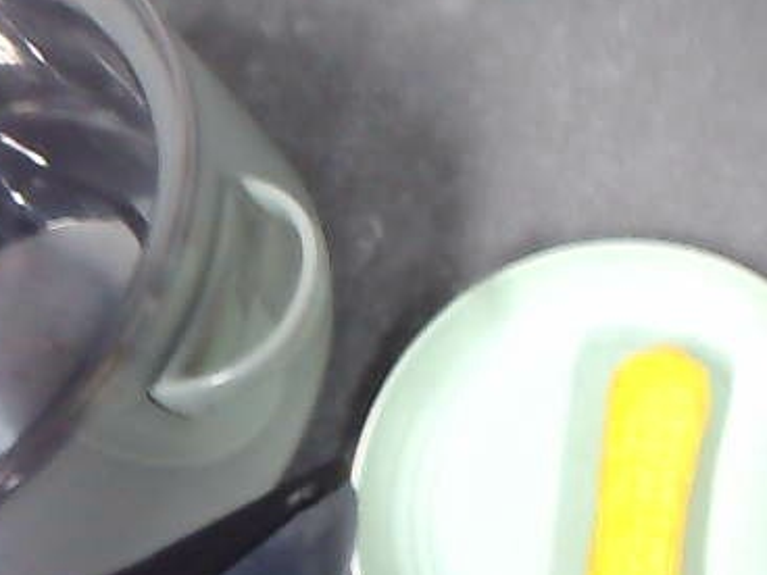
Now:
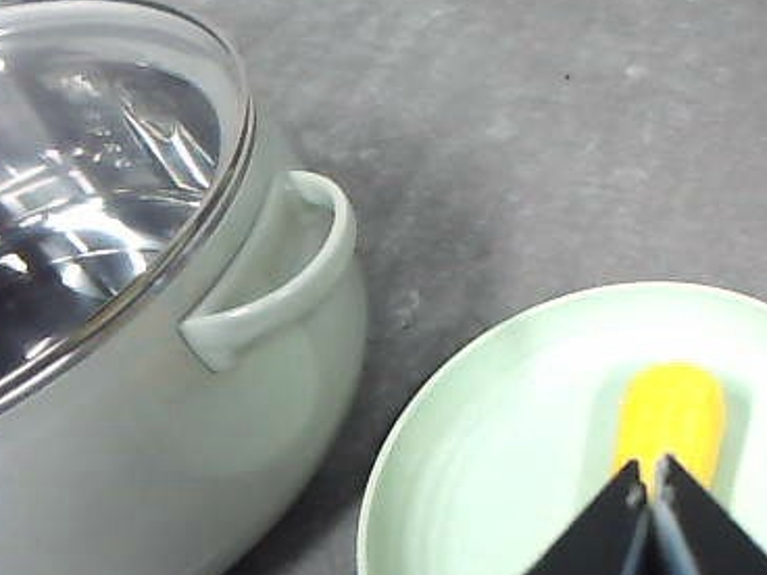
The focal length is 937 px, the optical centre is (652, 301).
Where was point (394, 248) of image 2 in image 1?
[348, 161]
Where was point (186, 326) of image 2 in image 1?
[158, 393]
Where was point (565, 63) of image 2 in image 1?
out of view
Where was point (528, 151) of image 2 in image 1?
[488, 35]
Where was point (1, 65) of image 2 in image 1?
out of view
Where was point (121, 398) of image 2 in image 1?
[99, 480]
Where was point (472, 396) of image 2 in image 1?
[450, 365]
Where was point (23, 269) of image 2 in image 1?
out of view
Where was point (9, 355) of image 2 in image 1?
out of view
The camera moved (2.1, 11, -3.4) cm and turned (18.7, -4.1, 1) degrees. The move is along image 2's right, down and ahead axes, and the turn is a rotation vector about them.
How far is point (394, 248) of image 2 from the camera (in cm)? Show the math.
Same point in image 1: (348, 161)
Lens distortion: small
Corrected for the turn = (348, 161) rotated by (-18.7, 4.1, -1) degrees = (420, 474)
Disparity in y = 474 - 248 = 226 px
Pixels from centre = 474 - 301 = 173 px
Depth = (focal length · move down - pixels from centre · move ahead) / disparity = (937 · 11 - 173 · (-3.4)) / 226 = (10307 - (-588.2)) / 226 = 10895.2 / 226 = 48.2 cm
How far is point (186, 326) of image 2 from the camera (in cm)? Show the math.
Same point in image 1: (158, 393)
Lens distortion: small
Corrected for the turn = (158, 393) rotated by (-18.7, 4.1, -1) degrees = (205, 724)
Disparity in y = 724 - 326 = 398 px
Pixels from centre = 724 - 301 = 423 px
Depth = (focal length · move down - pixels from centre · move ahead) / disparity = (937 · 11 - 423 · (-3.4)) / 398 = (10307 - (-1438.2)) / 398 = 11745.2 / 398 = 29.5 cm
